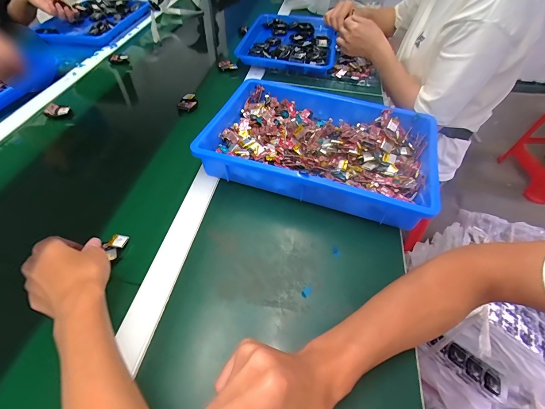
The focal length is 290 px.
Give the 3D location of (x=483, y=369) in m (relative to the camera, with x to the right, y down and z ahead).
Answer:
(0.491, 0.384, 0.669)

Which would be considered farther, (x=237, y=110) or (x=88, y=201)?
(x=88, y=201)

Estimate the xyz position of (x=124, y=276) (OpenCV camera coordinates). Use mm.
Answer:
(-196, 95, 380)

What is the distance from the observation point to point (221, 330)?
0.340 m

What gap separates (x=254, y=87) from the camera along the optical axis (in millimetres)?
587

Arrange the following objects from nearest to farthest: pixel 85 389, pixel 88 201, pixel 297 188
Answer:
pixel 85 389
pixel 297 188
pixel 88 201

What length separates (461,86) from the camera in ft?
1.932

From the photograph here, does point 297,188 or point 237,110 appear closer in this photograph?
point 297,188

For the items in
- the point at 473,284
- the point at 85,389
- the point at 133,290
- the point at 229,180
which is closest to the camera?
the point at 85,389

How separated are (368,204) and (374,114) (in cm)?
23.2

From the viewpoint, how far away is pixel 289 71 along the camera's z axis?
2.367 feet

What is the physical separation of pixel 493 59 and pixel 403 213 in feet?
1.338

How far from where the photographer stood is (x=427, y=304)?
12.42 inches

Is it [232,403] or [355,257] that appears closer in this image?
[232,403]

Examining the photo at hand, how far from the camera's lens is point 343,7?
0.746 meters

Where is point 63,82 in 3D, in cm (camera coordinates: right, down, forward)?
(-50.0, -29.2, 68.9)

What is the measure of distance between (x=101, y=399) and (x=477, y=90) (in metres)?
0.777

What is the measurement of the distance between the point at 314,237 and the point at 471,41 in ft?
1.626

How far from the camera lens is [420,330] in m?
0.307

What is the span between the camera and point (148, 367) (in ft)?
1.013

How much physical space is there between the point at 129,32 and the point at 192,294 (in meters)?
0.896

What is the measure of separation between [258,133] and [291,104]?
0.110 m

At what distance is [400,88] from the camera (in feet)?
2.454
